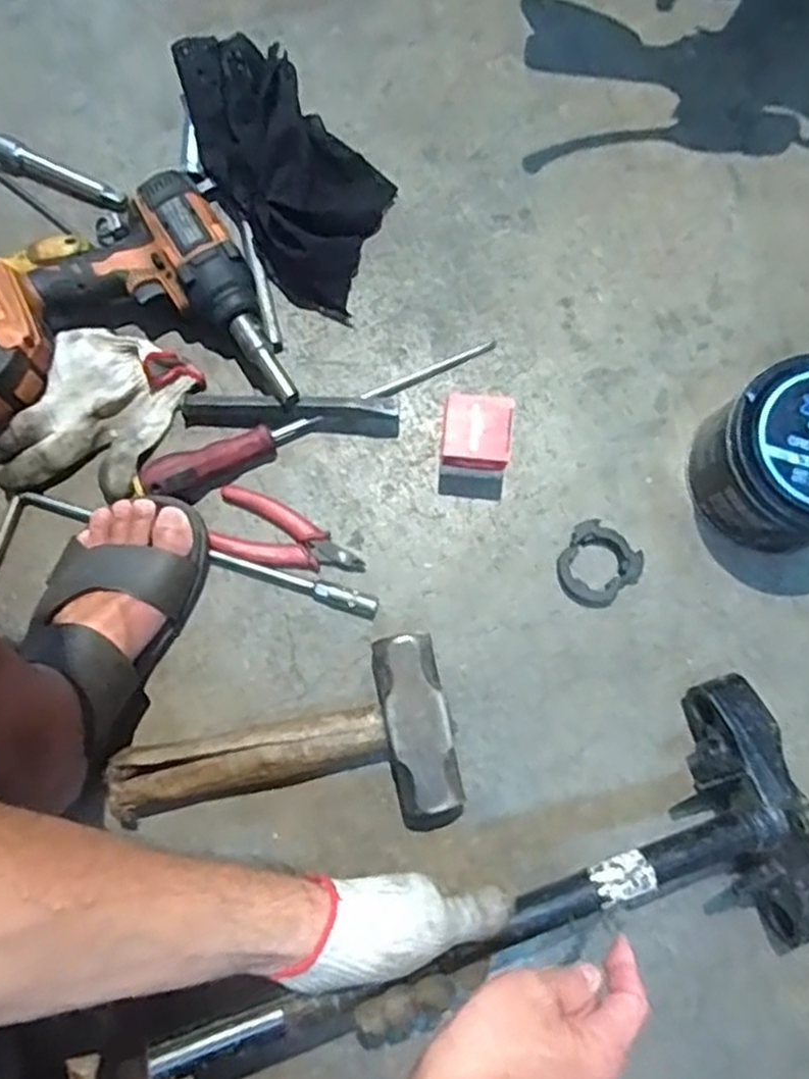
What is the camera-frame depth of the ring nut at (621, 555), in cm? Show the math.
Edge pixels: (618, 532), (574, 602)
Physical span across the view ~ 6.3 cm
Span in pixels = sqrt((618 - 574)**2 + (602 - 532)**2) = 83 px
Focal length ~ 780 px
Depth = focal length * physical span / span in pixels = 780 * 6.3 / 83 = 59.2 cm
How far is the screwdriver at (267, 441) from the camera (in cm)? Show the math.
Edge pixels: (137, 476), (492, 350)
Physical span across the view ~ 29.8 cm
Span in pixels = sqrt((492 - 137)**2 + (476 - 350)**2) = 377 px
Depth = focal length * physical span / span in pixels = 780 * 29.8 / 377 = 61.7 cm
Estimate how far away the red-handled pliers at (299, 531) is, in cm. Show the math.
Edge pixels: (220, 490), (365, 570)
Physical span across the view ~ 12.9 cm
Span in pixels = sqrt((365 - 220)**2 + (570 - 490)**2) = 166 px
Depth = focal length * physical span / span in pixels = 780 * 12.9 / 166 = 60.6 cm
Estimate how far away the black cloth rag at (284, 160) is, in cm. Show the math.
Edge pixels: (173, 44), (358, 269)
Physical span across the view ~ 24.2 cm
Span in pixels = sqrt((358 - 173)**2 + (269 - 44)**2) = 291 px
Depth = focal length * physical span / span in pixels = 780 * 24.2 / 291 = 64.9 cm
